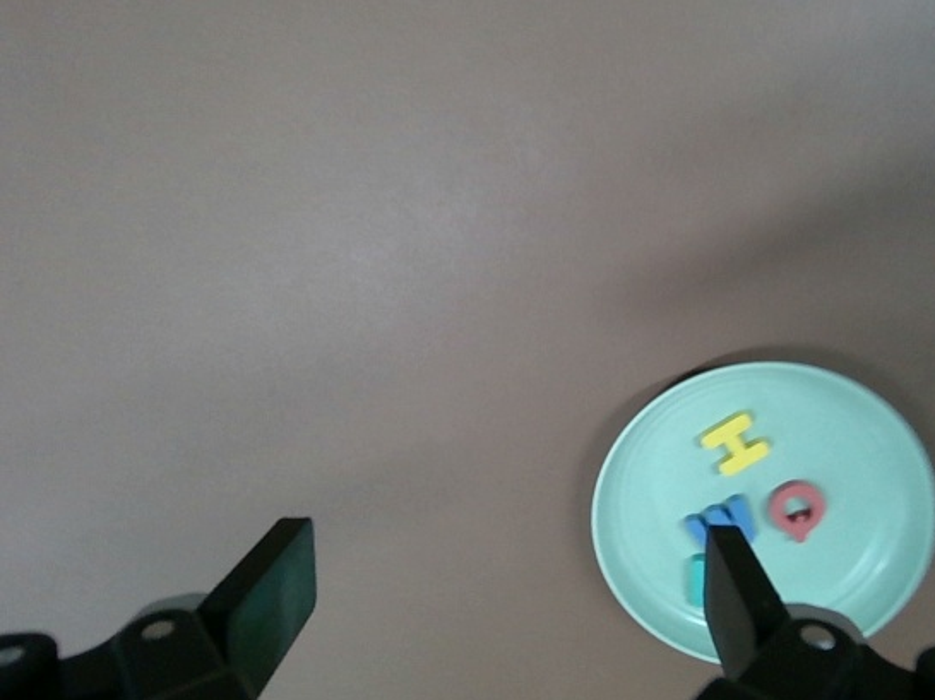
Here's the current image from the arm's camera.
Along the line the hand is pointing, how far ahead of the fingertips does the blue plate near (824, 432) lie? I need it in mm. Answer: 235 millimeters.
Is the target, the blue plate near (824, 432), left or right of where the fingers are? Answer: Right.
